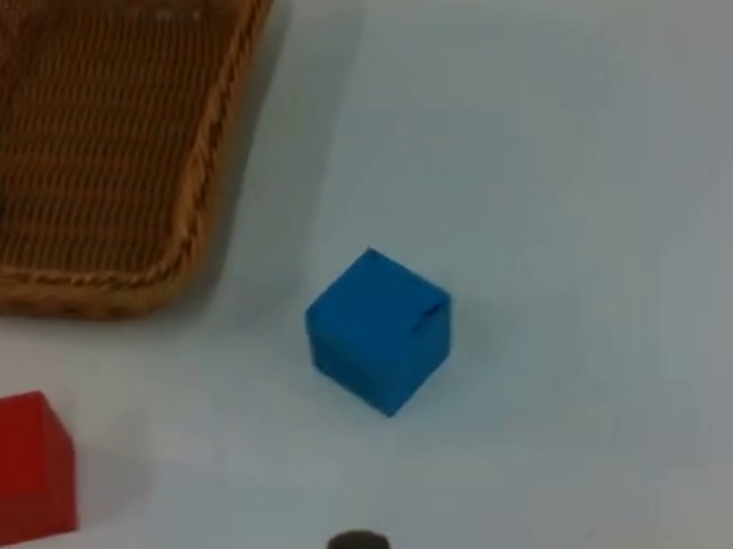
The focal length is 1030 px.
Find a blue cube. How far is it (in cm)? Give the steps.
Position in the image: (377, 328)
Edges: (341, 386), (416, 275)
Apparent span = √((416 − 341)² + (386 − 275)²) = 134 px
Real span ≈ 6.5 cm
Distance from the camera = focal length × real span ÷ apparent span = 1030 × 6.5 ÷ 134 = 50.0 cm
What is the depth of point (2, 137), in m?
0.611
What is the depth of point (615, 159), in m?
0.582
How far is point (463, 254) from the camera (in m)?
0.549
